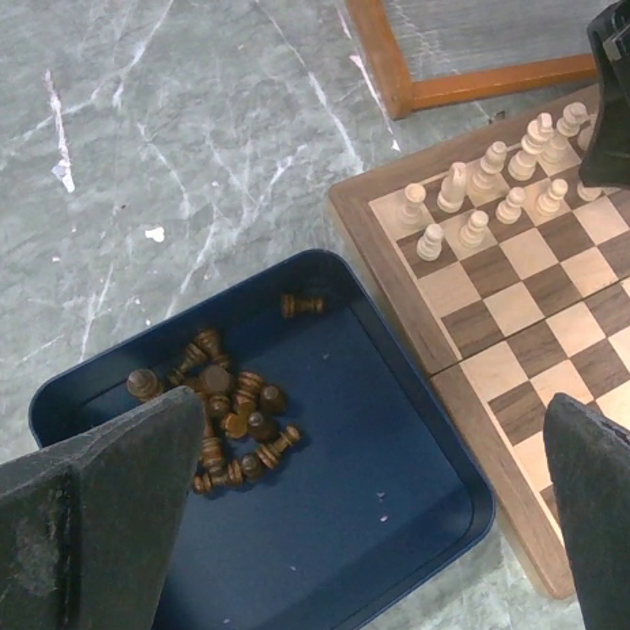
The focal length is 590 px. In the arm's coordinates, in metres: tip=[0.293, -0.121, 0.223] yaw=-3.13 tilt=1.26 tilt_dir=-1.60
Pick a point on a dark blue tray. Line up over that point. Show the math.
Dark blue tray: at (310, 546)
Where the gripper would land: (339, 488)
Offset right in the image ≈ -0.015 m
Offset up in the image ≈ -0.033 m
Image right, in the arm's axes = (cos(yaw), sin(yaw)) = (cos(-3.13), sin(-3.13)) = (-1.000, -0.012)
Image up, in the arm's axes = (-sin(yaw), cos(yaw)) = (0.012, -1.000)
Move = offset right × image right + offset up × image up = -0.015 × (-1.000, -0.012) + (-0.033) × (0.012, -1.000) = (0.015, 0.033) m
New position = tip + move = (0.293, -0.121) + (0.015, 0.033) = (0.308, -0.088) m
Distance to move = √(0.015² + 0.033²) = 0.036 m
Lined up already (within 0.02 m)? 0.036 ≥ 0.02, so no
